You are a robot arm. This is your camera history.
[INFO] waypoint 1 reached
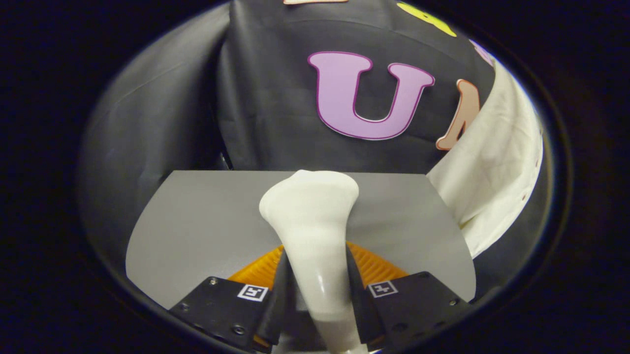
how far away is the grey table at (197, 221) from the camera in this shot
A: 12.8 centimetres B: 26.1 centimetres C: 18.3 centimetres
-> C: 18.3 centimetres
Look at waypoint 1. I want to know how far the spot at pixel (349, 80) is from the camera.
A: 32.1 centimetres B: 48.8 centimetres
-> A: 32.1 centimetres
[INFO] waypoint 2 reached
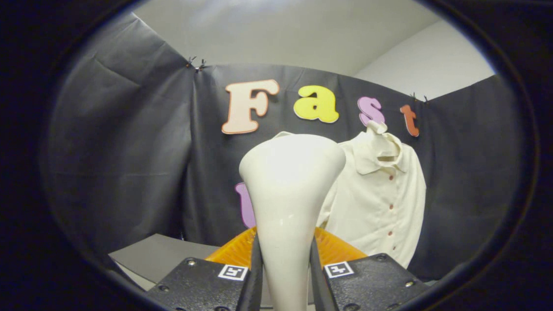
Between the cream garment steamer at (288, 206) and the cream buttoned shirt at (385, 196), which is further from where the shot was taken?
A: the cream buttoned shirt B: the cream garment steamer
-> A: the cream buttoned shirt
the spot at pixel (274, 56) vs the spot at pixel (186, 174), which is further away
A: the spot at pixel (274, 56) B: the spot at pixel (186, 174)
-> A: the spot at pixel (274, 56)
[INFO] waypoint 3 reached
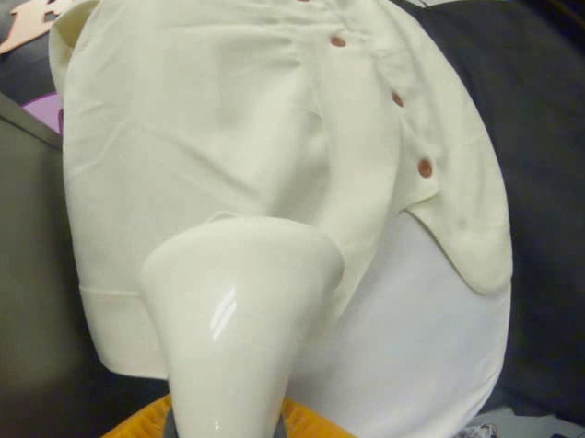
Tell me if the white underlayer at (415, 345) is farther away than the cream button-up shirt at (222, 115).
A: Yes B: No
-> A: Yes
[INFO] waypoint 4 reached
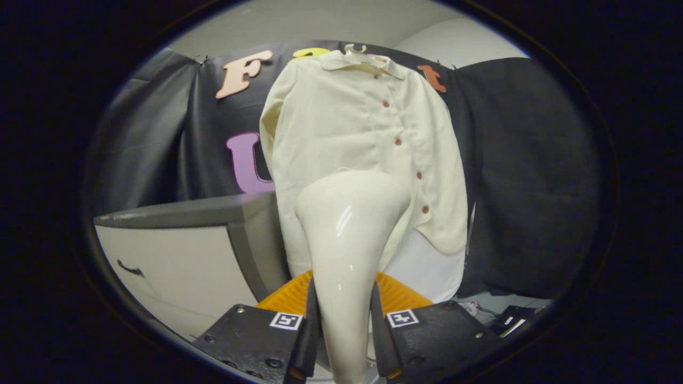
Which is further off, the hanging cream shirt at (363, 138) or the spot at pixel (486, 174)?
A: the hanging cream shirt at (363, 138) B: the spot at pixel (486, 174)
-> B: the spot at pixel (486, 174)
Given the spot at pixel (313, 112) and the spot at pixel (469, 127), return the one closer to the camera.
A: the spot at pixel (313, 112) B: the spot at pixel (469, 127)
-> A: the spot at pixel (313, 112)
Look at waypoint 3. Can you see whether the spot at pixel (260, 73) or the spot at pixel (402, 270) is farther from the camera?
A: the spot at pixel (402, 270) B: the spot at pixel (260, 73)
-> A: the spot at pixel (402, 270)
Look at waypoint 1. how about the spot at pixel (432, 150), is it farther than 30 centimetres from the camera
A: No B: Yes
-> B: Yes
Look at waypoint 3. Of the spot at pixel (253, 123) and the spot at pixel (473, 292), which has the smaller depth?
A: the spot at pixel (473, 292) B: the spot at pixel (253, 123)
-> B: the spot at pixel (253, 123)
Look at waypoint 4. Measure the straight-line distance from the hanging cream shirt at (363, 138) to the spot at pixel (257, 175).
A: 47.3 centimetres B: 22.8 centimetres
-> A: 47.3 centimetres
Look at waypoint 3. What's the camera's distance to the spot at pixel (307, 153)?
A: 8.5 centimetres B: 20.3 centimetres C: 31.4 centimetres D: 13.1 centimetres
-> B: 20.3 centimetres
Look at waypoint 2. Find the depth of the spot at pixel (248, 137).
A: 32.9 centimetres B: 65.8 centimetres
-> B: 65.8 centimetres
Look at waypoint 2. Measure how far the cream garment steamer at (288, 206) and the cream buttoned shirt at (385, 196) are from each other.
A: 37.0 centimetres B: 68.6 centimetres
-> A: 37.0 centimetres
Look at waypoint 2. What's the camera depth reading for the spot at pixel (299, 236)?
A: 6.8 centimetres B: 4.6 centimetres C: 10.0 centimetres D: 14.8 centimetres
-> C: 10.0 centimetres
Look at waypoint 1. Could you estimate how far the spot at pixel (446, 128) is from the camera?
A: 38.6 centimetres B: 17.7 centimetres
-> A: 38.6 centimetres
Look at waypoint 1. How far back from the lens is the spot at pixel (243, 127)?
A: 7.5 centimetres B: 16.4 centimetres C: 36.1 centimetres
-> C: 36.1 centimetres
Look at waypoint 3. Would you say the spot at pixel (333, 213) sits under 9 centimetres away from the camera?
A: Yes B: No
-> B: No
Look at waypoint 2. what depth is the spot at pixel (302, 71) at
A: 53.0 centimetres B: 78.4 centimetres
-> B: 78.4 centimetres
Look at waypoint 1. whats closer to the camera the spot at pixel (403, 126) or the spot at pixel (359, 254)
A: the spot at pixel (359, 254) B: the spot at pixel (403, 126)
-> A: the spot at pixel (359, 254)
